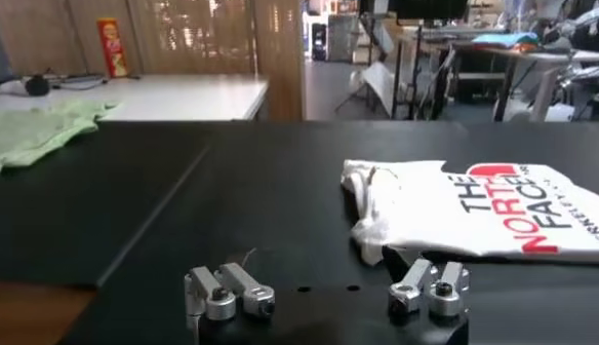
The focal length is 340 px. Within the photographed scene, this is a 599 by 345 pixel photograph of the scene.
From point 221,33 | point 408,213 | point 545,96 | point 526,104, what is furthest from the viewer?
point 526,104

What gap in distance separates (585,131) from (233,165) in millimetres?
706

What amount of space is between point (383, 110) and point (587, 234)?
3315mm

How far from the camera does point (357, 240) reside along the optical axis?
14.70 inches

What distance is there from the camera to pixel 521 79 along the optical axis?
3.160m

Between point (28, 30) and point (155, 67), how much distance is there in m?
0.513

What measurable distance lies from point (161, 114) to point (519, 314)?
0.826m

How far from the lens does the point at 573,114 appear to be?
269.3 centimetres

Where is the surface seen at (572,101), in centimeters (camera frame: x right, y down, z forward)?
(237.7, -61.9, 283.9)

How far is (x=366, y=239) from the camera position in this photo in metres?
0.363

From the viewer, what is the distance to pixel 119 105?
93.7 centimetres

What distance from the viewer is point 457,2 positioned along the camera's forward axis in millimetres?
3641

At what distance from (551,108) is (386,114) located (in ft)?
4.533

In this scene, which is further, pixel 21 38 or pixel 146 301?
pixel 21 38

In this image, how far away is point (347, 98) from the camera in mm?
3961

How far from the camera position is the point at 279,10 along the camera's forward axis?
1164 millimetres

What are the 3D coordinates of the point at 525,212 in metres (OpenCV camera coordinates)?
(0.269, 0.047, 0.390)

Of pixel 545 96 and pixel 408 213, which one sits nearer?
pixel 408 213

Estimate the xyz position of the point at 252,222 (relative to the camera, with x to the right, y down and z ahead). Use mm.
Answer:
(-58, 62, 423)

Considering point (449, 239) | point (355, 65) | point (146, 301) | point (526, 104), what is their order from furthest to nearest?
point (355, 65) > point (526, 104) > point (449, 239) > point (146, 301)

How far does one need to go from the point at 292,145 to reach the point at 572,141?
53.7 centimetres

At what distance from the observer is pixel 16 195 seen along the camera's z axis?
19.70 inches

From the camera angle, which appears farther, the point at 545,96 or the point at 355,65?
the point at 355,65
